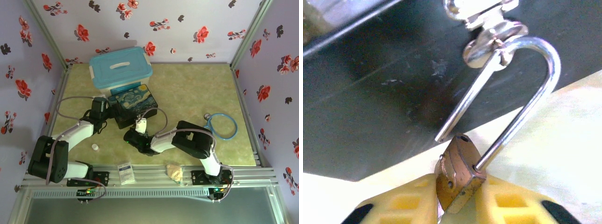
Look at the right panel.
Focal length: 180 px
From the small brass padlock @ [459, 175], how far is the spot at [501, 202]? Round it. 2 centimeters
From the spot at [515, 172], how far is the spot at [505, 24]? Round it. 7 centimeters
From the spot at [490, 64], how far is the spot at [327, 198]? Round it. 14 centimeters
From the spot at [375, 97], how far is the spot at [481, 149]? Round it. 6 centimeters
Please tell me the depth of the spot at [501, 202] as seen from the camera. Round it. 7 centimeters
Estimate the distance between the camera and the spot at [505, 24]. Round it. 6 centimeters
